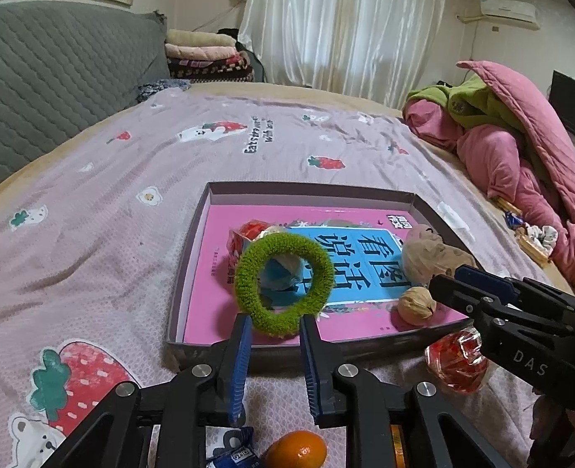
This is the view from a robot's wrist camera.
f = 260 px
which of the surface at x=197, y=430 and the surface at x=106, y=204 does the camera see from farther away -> surface at x=106, y=204
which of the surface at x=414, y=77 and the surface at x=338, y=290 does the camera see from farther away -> surface at x=414, y=77
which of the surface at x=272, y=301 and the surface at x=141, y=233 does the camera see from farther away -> surface at x=141, y=233
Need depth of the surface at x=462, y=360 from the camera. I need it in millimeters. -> 131
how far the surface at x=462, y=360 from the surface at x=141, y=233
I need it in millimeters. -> 320
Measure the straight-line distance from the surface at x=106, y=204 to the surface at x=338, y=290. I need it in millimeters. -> 301
